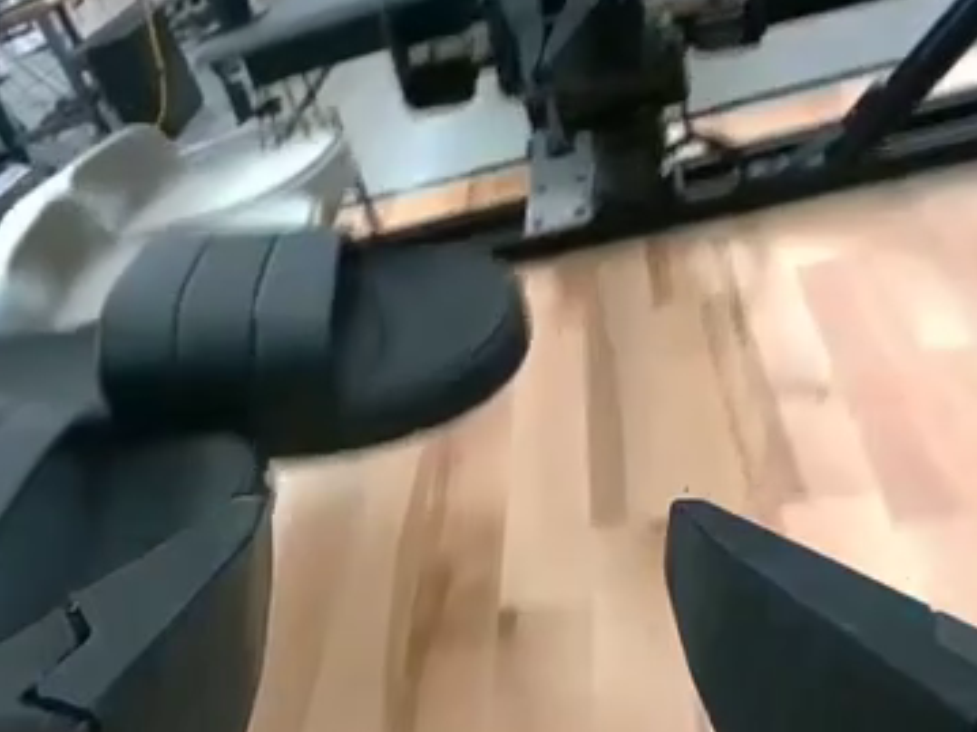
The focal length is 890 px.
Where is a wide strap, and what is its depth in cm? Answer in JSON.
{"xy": [216, 319], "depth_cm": 29.8}
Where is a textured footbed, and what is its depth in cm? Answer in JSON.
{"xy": [428, 300], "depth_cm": 32.7}
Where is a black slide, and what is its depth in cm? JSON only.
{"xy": [314, 344], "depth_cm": 29.2}
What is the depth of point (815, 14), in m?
0.822
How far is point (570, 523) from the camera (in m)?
0.451
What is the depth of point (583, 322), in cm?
58.7
